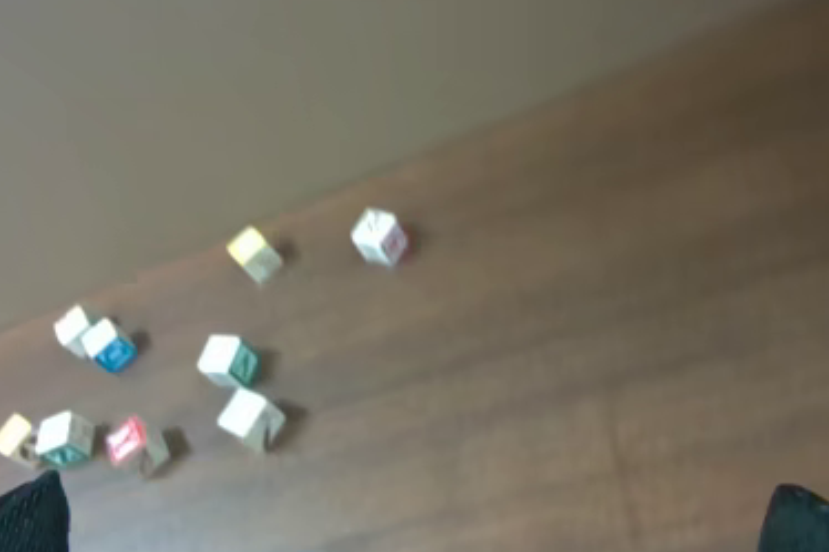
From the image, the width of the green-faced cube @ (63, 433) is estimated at 4.1 centimeters.
